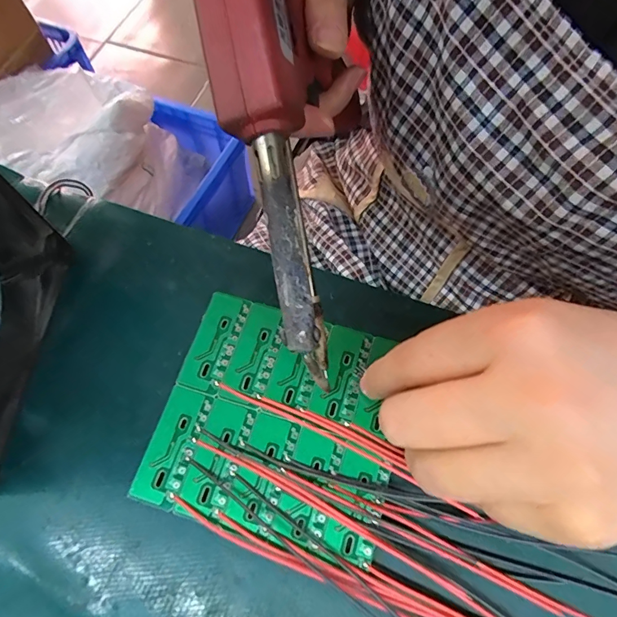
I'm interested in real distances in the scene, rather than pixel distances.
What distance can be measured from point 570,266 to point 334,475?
152mm

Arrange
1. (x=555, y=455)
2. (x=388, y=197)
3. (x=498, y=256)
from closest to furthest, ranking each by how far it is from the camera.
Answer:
(x=555, y=455), (x=498, y=256), (x=388, y=197)

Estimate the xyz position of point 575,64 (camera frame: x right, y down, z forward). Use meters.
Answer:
(0.102, -0.093, 0.162)

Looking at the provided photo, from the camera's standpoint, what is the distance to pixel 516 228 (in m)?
0.21

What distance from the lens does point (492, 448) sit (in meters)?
0.12

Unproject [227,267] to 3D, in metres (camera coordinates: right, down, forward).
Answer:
(-0.042, -0.021, 0.220)

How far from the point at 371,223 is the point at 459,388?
0.23 m

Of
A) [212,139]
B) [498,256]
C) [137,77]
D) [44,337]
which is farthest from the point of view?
[137,77]

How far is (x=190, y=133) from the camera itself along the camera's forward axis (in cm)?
101.1

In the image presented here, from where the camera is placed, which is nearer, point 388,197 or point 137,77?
point 388,197

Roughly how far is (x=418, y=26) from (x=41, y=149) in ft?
2.18

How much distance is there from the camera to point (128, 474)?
7.08 inches

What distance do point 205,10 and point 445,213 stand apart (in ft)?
0.49

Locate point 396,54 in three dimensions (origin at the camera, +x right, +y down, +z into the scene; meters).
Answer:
(0.042, -0.121, 0.202)

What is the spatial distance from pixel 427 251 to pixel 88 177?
0.55 meters

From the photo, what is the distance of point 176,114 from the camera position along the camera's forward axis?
985 mm

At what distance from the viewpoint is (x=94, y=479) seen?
0.18 m

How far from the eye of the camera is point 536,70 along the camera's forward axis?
172mm

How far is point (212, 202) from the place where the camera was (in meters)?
0.92

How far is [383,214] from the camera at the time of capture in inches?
13.10

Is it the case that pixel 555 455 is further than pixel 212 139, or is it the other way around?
pixel 212 139

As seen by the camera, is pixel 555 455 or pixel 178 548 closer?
pixel 555 455

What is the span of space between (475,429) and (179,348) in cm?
13.9
